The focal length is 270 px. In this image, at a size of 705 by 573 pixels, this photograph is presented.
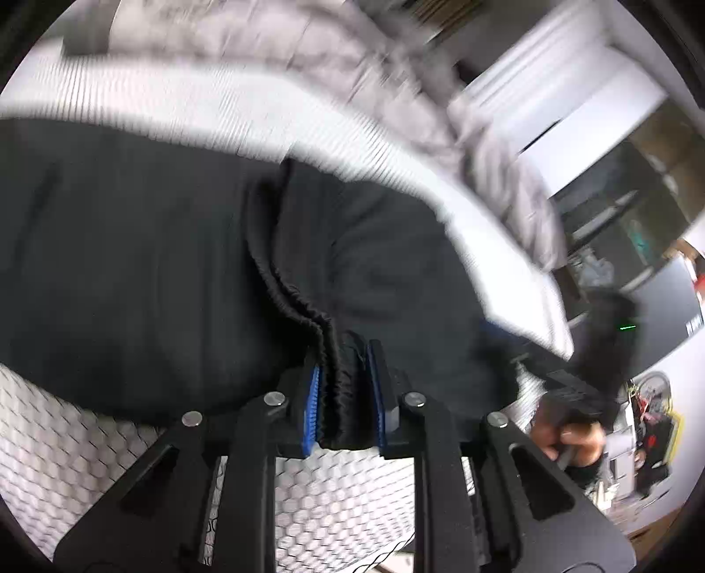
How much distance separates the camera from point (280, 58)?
46.2cm

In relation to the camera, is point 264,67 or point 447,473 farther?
point 264,67

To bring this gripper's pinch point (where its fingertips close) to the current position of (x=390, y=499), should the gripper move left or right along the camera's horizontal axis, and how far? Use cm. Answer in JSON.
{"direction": "right", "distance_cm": 3.9}

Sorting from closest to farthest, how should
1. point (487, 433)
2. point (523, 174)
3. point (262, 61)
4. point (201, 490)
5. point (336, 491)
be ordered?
1. point (201, 490)
2. point (487, 433)
3. point (336, 491)
4. point (262, 61)
5. point (523, 174)

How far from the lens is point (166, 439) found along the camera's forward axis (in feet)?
0.190

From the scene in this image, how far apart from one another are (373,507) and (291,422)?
17.3 centimetres

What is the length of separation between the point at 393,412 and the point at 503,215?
875mm

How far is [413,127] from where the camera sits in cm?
66.5

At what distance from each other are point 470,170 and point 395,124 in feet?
0.861

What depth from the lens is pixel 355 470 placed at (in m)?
0.177

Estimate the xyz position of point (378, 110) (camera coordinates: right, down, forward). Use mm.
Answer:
(88, -469, 632)

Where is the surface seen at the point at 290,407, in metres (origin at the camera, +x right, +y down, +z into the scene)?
(-0.018, 0.039, 0.079)

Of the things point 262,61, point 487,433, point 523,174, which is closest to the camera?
point 487,433

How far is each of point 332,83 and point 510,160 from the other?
59.3 centimetres

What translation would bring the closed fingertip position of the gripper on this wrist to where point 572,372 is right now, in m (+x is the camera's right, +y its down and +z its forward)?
(0.197, 0.043, 0.036)

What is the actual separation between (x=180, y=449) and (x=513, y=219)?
37.53 inches

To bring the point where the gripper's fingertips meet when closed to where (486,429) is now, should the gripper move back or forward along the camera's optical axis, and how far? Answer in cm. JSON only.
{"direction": "back", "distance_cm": 6.3}

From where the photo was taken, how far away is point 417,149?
0.689m

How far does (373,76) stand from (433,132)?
9.44 inches

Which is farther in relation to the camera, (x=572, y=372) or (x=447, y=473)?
(x=572, y=372)

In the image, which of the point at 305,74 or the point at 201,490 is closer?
the point at 201,490

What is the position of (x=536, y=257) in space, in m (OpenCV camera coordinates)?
(0.708, -0.097, 0.835)

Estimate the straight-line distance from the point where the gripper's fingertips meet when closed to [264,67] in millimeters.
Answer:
634

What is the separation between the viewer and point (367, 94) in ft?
2.007

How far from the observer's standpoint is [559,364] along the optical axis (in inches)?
6.75

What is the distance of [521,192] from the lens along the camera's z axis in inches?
28.71

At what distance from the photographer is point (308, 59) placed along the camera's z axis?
0.506 metres
